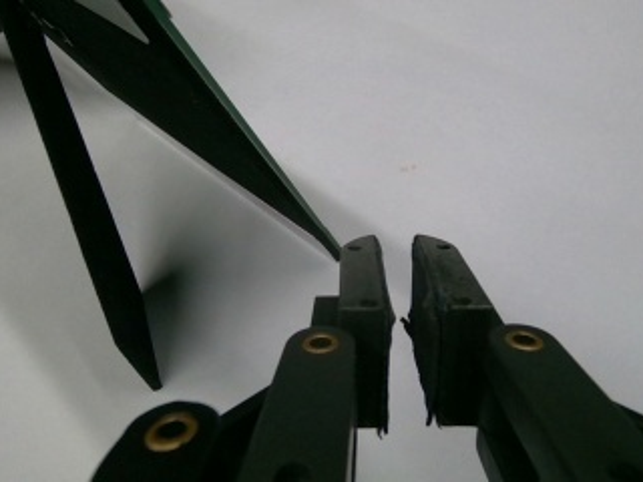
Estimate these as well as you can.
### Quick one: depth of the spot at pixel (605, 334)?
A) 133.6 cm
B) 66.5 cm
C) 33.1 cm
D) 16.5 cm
D)

